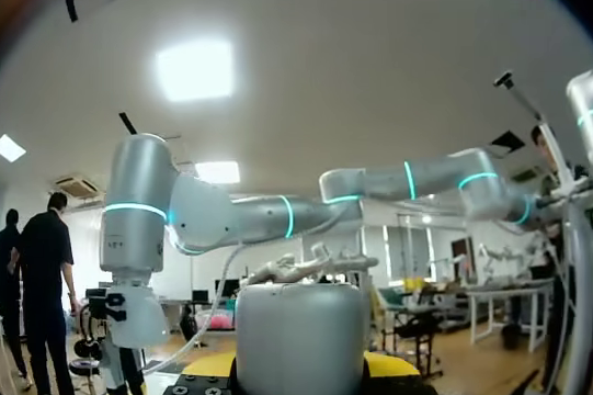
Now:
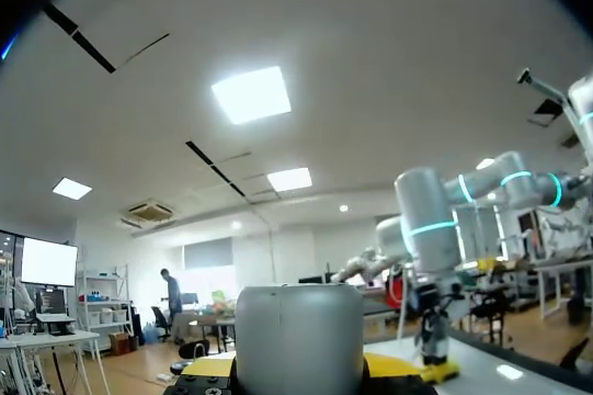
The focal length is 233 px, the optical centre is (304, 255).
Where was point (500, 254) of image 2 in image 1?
[428, 275]
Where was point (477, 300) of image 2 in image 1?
[402, 319]
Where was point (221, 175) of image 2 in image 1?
hidden
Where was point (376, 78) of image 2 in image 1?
[330, 75]
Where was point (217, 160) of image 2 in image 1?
hidden
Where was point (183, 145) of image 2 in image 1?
[116, 116]
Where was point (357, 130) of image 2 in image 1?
[297, 128]
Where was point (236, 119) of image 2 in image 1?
[173, 95]
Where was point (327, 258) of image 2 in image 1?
[245, 261]
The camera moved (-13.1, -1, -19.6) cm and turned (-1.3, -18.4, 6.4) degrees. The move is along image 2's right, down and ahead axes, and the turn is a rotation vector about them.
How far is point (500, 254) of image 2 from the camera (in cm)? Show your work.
In image 1: (428, 275)
Lens distortion: too large to triangulate
Depth by eye ~ 372.1 cm
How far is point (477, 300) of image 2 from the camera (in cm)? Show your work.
In image 1: (402, 319)
Lens distortion: too large to triangulate
Depth by eye ~ 222.4 cm
